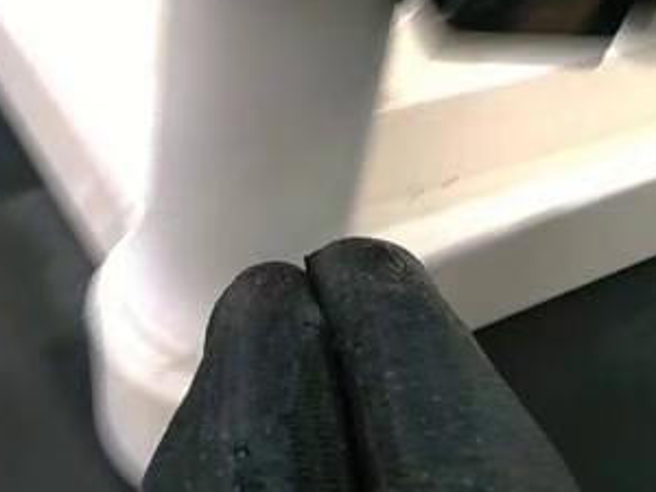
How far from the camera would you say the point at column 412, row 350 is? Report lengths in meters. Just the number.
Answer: 0.071
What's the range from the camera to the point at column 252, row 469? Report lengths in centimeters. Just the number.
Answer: 6.1
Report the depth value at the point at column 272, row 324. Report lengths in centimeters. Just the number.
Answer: 7.7
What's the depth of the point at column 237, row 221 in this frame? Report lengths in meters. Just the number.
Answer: 0.121
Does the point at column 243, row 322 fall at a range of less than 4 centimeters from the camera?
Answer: Nope.
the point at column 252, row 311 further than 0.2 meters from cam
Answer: Nope.
